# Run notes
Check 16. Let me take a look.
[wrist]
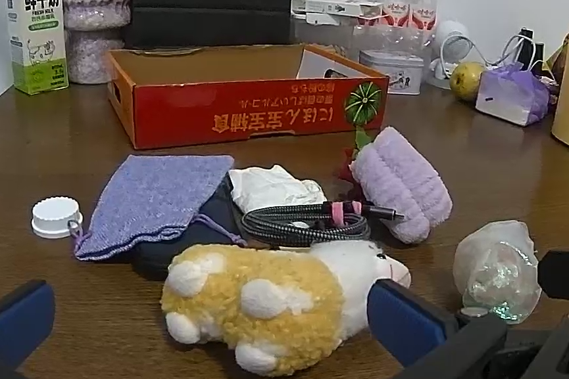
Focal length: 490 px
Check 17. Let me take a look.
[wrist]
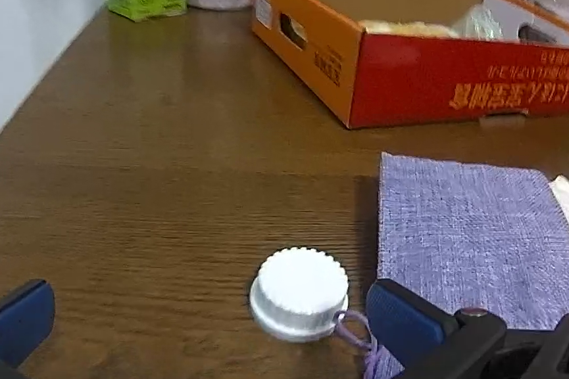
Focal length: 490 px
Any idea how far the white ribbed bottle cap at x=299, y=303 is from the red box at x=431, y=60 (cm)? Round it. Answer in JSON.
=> {"estimate_cm": 21}
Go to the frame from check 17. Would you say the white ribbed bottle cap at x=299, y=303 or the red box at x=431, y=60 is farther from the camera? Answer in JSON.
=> {"estimate": "red box"}
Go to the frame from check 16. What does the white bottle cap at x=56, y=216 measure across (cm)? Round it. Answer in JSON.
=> {"estimate_cm": 4}
